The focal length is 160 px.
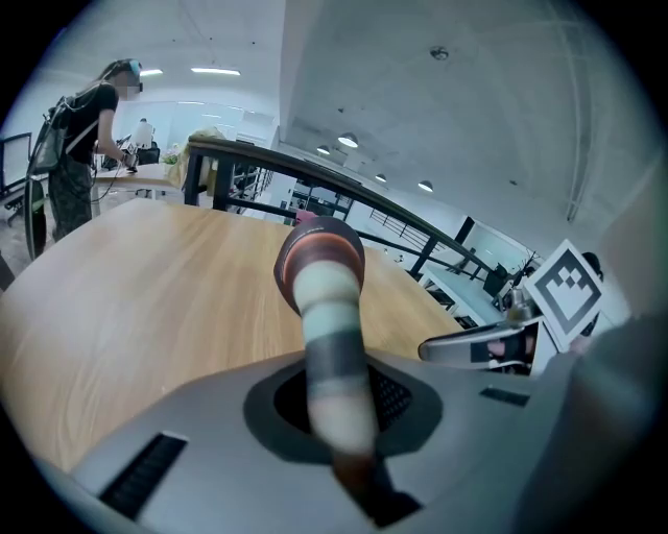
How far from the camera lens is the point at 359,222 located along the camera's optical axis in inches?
305.41

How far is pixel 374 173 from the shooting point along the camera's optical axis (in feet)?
20.462

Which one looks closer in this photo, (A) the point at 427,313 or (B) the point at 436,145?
(A) the point at 427,313

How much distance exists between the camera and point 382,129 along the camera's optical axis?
143.36 inches

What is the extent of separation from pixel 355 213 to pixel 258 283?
7.824m

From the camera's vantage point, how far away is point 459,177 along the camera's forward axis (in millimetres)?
3668

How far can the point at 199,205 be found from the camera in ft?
1.984

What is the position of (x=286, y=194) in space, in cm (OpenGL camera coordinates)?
(-208.5, 321.6, -646.3)

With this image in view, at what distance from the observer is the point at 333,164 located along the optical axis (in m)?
6.050

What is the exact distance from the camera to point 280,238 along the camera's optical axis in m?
0.489

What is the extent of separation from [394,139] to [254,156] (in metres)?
5.257

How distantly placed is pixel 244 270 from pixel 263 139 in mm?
5109

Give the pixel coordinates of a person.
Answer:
[78,146]

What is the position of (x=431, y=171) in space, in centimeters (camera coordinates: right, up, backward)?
(340.6, 331.9, -445.2)

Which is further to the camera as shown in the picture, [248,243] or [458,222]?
[458,222]

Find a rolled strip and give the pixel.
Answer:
(325, 302)

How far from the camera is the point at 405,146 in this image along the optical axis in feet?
12.790

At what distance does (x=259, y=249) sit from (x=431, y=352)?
1.323 feet

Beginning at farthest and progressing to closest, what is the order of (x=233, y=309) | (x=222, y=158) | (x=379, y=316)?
1. (x=222, y=158)
2. (x=379, y=316)
3. (x=233, y=309)
